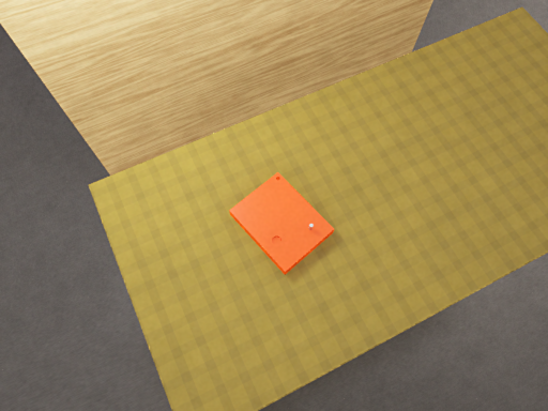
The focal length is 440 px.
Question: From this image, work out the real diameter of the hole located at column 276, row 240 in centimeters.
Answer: Approx. 1.7 cm

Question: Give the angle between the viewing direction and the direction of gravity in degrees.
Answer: Approx. 23°

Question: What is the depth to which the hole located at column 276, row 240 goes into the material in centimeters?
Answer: Approx. 0.5 cm

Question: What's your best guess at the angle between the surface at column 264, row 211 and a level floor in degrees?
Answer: Approx. 0°

